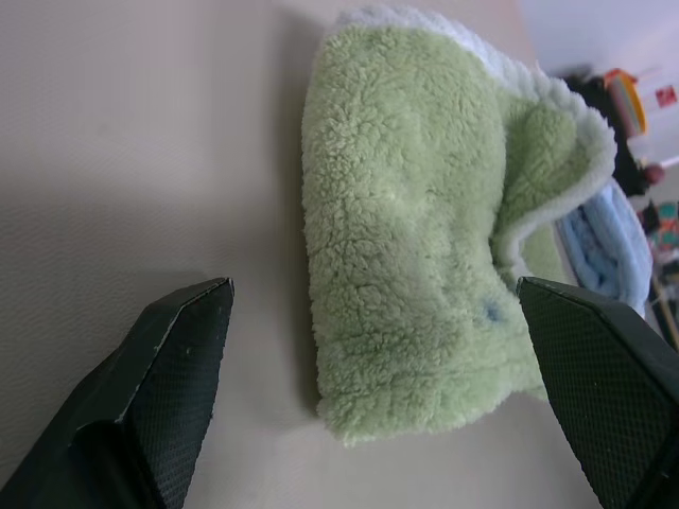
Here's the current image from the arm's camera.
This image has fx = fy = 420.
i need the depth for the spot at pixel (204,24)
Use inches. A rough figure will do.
Roughly 5 inches.
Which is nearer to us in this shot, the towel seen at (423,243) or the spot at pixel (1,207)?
The spot at pixel (1,207).
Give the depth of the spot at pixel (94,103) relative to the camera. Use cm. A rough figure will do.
9 centimetres.
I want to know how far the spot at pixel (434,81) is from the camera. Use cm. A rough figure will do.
It's 13 centimetres away.
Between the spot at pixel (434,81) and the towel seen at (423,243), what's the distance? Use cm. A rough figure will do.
Somewhere around 5 centimetres.
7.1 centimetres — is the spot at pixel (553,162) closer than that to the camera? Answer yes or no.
no
